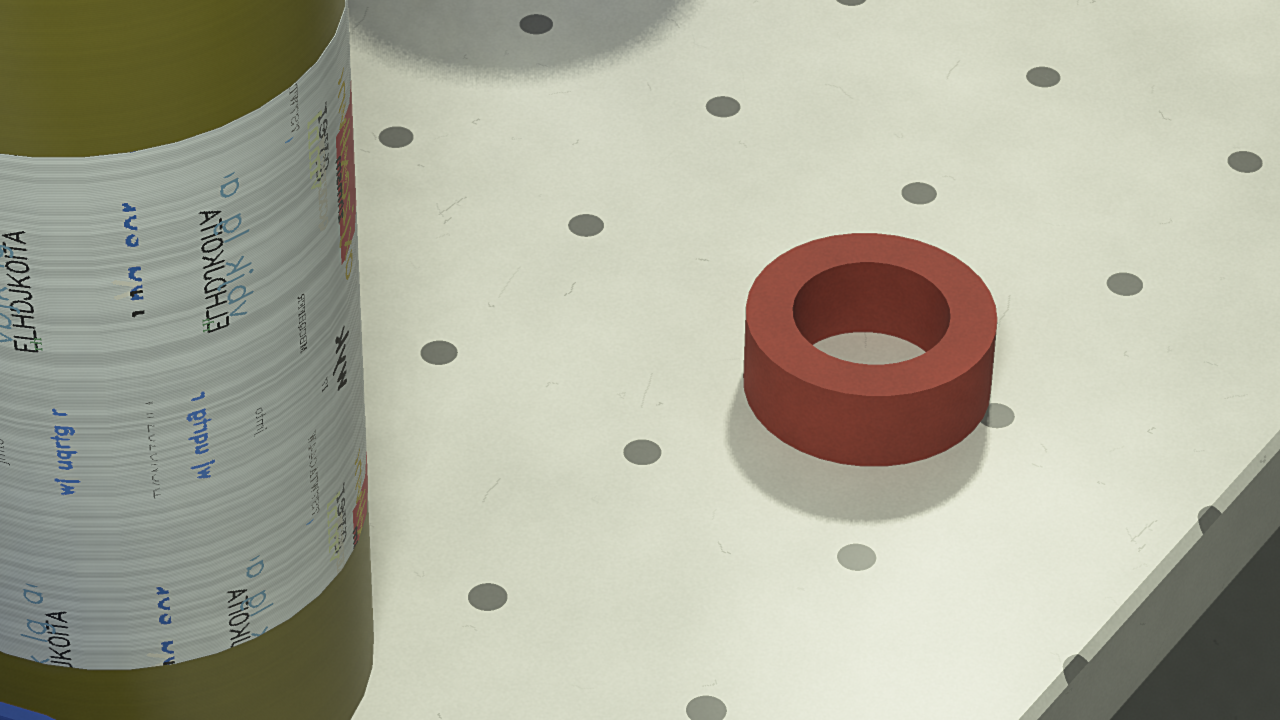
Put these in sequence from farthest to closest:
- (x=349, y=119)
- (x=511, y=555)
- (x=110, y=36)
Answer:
(x=511, y=555)
(x=349, y=119)
(x=110, y=36)

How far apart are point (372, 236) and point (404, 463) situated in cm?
7.2

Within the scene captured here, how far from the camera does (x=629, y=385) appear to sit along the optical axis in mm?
860

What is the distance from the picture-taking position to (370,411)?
853 millimetres

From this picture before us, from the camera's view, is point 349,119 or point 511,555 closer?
point 349,119

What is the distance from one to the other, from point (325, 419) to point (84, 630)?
56 millimetres

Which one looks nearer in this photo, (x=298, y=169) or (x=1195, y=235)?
(x=298, y=169)

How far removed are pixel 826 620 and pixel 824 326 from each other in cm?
8.3

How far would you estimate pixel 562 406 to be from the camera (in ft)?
2.804

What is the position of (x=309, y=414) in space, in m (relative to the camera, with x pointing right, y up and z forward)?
(-0.057, -0.009, 0.727)

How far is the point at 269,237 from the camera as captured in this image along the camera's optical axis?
69.3 centimetres

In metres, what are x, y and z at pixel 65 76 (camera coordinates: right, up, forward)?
(-0.090, 0.044, 0.655)

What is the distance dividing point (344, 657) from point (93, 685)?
0.053m

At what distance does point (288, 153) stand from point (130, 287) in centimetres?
3.4

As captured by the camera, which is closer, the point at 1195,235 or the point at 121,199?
the point at 121,199

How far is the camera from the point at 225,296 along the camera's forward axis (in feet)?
2.276

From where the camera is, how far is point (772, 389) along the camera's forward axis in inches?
33.14

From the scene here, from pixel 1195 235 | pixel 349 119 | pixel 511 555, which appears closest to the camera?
pixel 349 119

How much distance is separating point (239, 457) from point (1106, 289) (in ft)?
0.781

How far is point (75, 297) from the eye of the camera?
684 millimetres

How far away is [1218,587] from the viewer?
0.853m

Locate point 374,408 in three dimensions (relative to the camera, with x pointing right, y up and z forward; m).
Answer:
(-0.054, -0.010, 0.854)

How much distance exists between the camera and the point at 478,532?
0.826 metres
